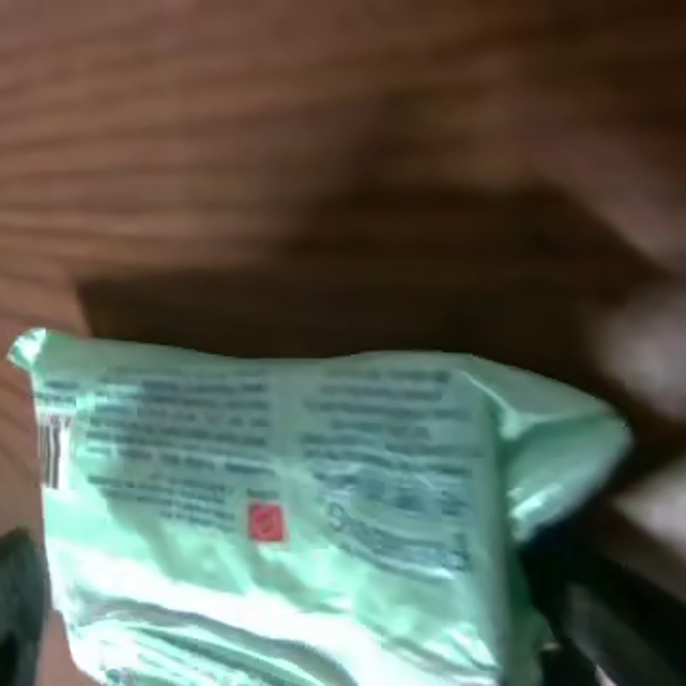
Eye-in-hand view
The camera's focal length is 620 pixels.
Measured left/right from the fingertips, the teal packet at (294, 502) sits 0.6 centimetres right.
The gripper's vertical error to the teal packet at (294, 502), expressed in its own frame, is 1.3 centimetres up.
